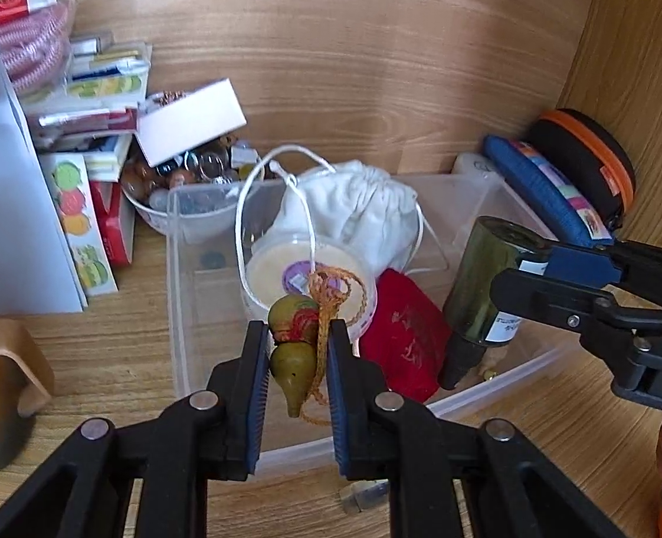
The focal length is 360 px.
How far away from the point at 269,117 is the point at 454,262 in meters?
0.209

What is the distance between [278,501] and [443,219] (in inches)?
9.74

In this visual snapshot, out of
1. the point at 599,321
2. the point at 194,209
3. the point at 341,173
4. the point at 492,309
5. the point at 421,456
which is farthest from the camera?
the point at 194,209

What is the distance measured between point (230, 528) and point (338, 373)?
0.416ft

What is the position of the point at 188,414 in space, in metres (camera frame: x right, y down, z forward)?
(-0.032, 0.034, 0.073)

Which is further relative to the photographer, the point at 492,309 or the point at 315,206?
the point at 315,206

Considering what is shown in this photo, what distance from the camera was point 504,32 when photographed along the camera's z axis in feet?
0.984

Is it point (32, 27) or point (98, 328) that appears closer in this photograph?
point (32, 27)

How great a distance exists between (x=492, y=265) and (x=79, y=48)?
10.50 inches

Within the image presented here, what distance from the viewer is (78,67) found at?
150 millimetres

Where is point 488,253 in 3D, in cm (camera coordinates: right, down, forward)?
(7.6, -0.6, 16.3)

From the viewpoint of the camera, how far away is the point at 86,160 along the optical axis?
0.528ft

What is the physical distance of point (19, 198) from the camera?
13.9 centimetres

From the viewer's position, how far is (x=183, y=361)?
12.9 centimetres

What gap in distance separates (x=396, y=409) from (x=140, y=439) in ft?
0.197

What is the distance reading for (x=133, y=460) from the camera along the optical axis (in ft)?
0.211

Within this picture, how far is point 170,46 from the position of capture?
21.9 centimetres

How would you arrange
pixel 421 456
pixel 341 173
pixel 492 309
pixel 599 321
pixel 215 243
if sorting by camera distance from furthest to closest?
1. pixel 215 243
2. pixel 341 173
3. pixel 492 309
4. pixel 599 321
5. pixel 421 456

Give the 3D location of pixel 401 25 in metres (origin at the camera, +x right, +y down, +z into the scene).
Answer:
(0.069, -0.217, 0.270)

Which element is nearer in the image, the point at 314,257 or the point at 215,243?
the point at 314,257

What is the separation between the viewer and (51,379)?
0.128 metres

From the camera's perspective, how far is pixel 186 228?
21.9 cm

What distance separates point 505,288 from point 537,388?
0.507 feet
